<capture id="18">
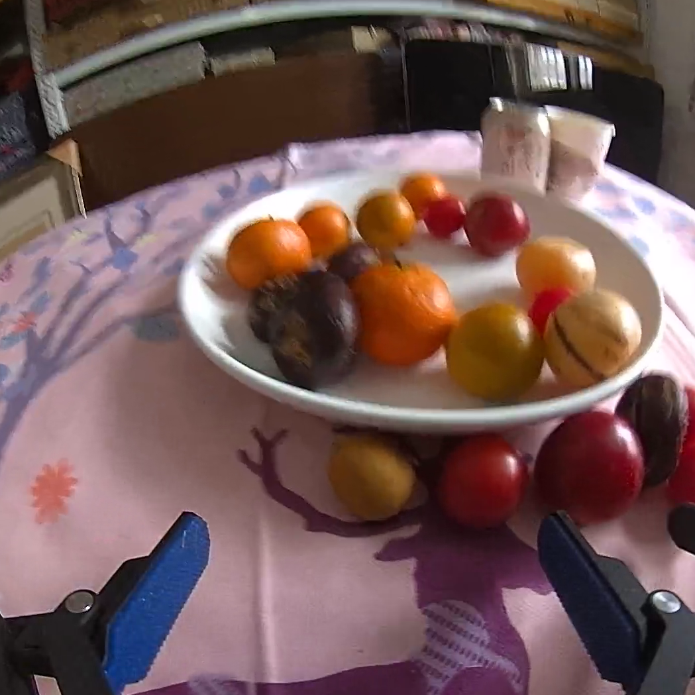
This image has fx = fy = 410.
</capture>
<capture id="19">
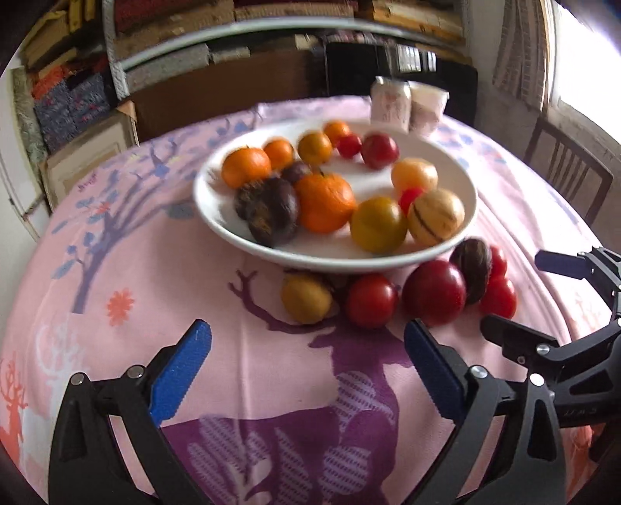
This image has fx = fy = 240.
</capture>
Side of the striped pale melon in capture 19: right.
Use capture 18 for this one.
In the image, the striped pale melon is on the right.
